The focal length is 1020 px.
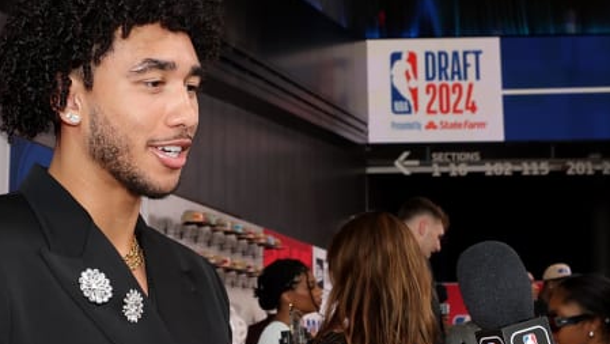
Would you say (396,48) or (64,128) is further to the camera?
(396,48)

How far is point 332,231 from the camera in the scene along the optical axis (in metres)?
9.99

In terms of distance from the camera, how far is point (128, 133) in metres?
1.37

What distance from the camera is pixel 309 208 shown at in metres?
9.44

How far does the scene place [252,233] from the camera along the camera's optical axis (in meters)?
7.50

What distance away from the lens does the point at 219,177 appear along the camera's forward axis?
25.3 feet

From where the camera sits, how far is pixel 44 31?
4.84ft

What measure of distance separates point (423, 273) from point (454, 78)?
24.7ft

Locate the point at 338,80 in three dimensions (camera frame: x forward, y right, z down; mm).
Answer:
(9567, 316, -852)

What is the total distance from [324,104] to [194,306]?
7771mm

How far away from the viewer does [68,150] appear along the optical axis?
1.42 m

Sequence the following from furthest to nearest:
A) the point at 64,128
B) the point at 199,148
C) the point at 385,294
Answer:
the point at 199,148, the point at 385,294, the point at 64,128

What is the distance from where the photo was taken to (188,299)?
1.45 meters

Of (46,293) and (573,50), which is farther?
(573,50)

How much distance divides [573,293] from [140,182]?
3013 mm

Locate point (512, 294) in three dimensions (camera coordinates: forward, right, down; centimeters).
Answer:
(136, 27, 16)

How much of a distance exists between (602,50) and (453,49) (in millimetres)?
1416

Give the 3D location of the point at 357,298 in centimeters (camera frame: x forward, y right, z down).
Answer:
(263, 13, 32)

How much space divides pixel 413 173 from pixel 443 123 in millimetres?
814

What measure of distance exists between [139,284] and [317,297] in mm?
3896

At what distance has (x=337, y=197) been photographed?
399 inches

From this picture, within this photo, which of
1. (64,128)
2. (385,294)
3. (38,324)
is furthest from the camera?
(385,294)

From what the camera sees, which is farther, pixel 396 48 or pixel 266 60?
pixel 396 48
